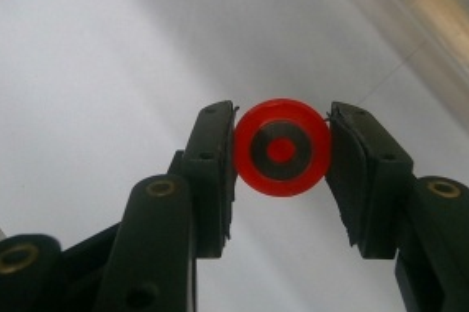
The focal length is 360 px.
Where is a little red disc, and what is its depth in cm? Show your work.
Pixel: (281, 130)
Edge pixels: (282, 99), (282, 196)
Apparent size = 196 - 99 = 97 px
Actual size ≈ 2.5 cm
Distance = focal length × actual size / apparent size = 360 × 2.5 / 97 = 9.3 cm
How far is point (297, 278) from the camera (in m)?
0.227
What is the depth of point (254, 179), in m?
0.090
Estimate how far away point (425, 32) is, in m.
0.241
